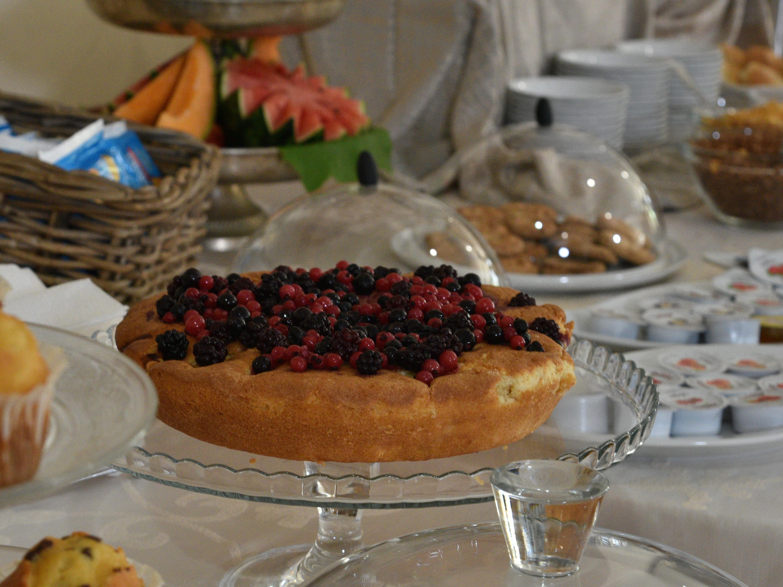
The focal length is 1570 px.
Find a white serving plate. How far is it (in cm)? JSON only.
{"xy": [555, 281], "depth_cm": 148.9}
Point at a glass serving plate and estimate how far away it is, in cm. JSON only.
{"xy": [375, 478], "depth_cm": 86.1}
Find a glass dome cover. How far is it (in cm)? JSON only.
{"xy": [369, 233], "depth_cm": 134.5}
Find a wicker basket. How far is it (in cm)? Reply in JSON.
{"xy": [18, 191], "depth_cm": 125.5}
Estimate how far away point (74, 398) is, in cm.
74.8
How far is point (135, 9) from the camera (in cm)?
154.9
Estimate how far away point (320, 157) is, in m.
1.564
